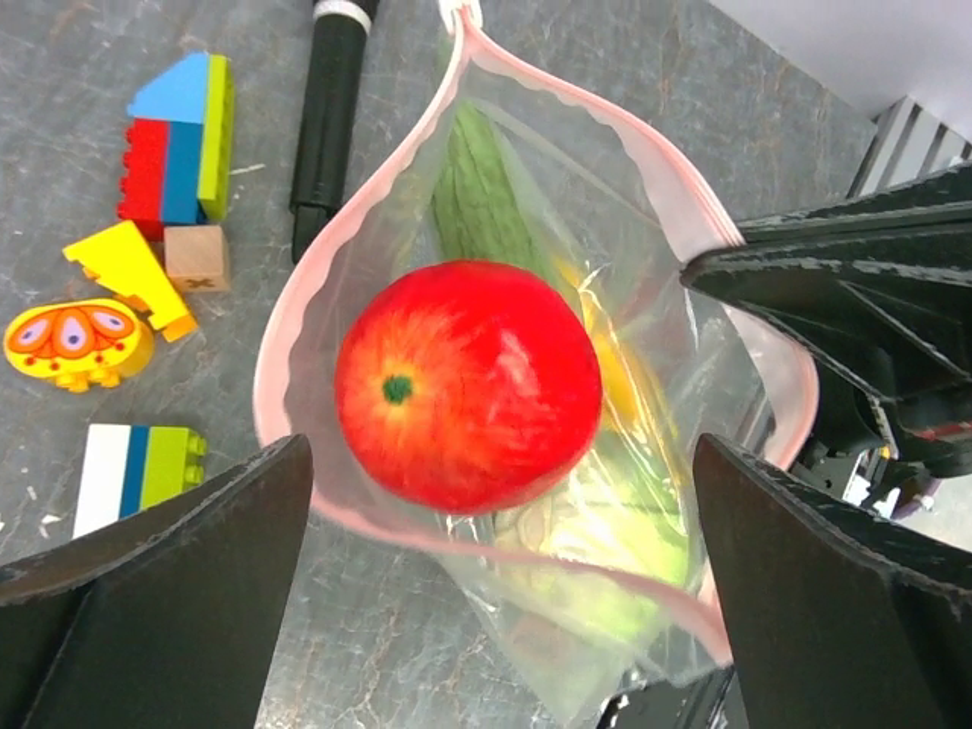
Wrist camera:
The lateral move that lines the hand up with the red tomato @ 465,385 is 0.01 metres left.
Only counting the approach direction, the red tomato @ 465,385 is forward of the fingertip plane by 0.02 metres.
